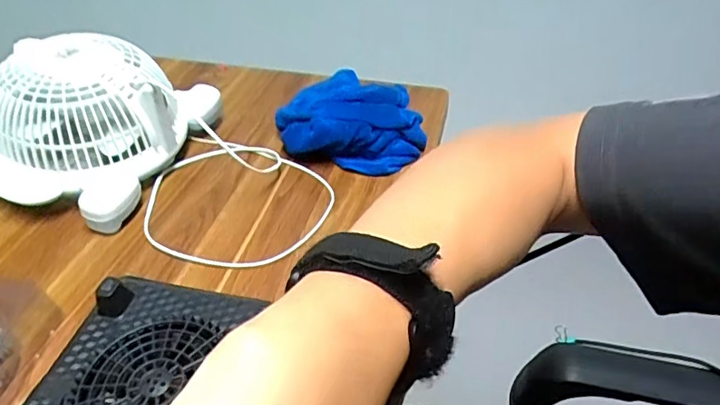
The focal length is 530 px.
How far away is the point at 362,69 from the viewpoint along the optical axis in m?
0.867

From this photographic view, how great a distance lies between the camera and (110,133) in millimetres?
609

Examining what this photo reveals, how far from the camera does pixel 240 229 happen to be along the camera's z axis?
60.7 cm

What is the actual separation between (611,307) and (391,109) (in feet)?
1.169

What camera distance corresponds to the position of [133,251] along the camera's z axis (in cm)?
57.6

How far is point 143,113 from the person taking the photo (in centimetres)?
63.1

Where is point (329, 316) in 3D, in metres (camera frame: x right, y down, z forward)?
(-0.010, 0.038, 0.179)

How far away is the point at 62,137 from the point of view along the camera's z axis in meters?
0.590

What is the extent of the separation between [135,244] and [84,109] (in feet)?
0.531

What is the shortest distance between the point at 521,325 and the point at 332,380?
1.745 feet

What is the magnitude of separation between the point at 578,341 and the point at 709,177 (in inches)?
16.27

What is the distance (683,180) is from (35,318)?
1.738ft

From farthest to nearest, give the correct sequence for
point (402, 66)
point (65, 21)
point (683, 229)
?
point (65, 21)
point (402, 66)
point (683, 229)

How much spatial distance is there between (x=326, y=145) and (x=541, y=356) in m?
0.357

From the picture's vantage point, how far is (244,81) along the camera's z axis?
0.928 metres

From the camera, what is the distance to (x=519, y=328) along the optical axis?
2.120 ft

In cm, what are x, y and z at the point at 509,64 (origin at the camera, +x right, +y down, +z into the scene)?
(17.8, -16.3, 63.5)

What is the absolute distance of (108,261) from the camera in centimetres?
56.1

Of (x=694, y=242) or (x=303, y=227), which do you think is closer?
(x=694, y=242)

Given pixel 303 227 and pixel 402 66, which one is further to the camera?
pixel 402 66

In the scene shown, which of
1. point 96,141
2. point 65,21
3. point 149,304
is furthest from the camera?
point 65,21

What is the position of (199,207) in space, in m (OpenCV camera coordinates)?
(-0.194, 0.006, 0.646)

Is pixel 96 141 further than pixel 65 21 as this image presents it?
No
